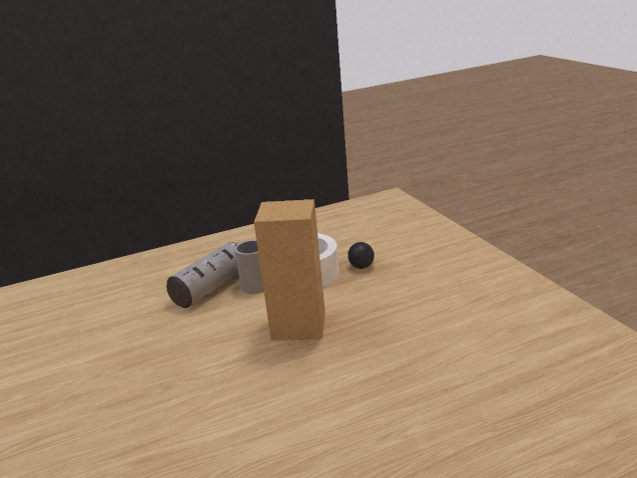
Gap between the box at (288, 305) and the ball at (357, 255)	4.8 inches
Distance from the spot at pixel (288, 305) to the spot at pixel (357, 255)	7.8 inches
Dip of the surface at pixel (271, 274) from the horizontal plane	90°
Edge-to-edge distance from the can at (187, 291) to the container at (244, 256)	0.4 inches
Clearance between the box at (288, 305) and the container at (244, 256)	2.8 inches
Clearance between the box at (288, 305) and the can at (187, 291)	4.6 inches
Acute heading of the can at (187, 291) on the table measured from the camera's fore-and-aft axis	38°
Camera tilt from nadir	64°
